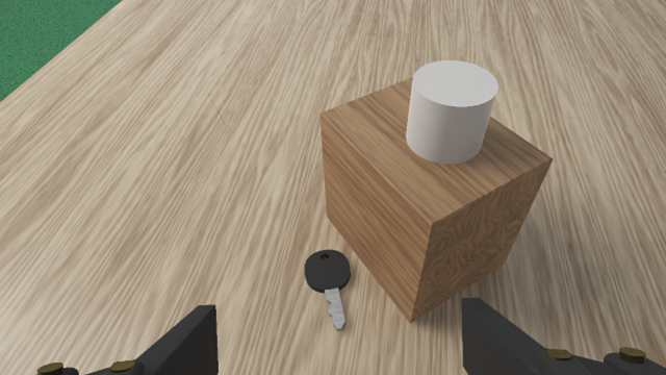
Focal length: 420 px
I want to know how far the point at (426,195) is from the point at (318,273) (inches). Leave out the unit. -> 3.0
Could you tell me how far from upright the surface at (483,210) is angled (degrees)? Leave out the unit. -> 0
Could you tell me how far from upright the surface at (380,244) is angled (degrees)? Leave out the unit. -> 0
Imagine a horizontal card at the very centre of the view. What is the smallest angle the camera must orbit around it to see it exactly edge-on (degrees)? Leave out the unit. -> 47
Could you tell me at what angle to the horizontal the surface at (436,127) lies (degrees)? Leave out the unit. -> 90
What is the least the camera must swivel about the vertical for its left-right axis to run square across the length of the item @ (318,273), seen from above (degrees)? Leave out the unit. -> 8
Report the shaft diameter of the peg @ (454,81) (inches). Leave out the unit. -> 1.1
